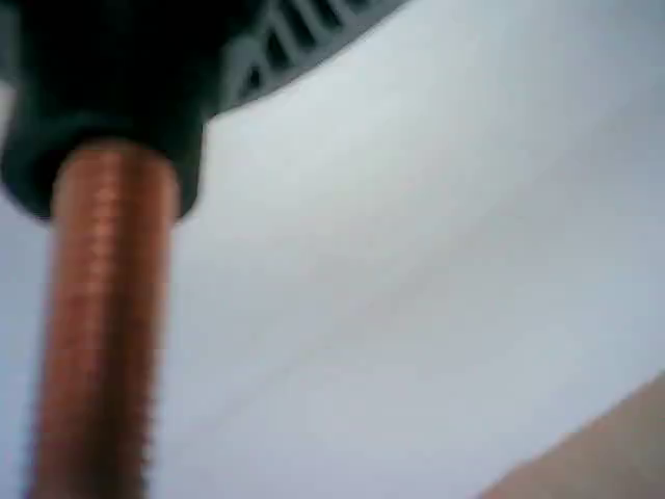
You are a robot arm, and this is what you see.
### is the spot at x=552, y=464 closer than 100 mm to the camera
No.

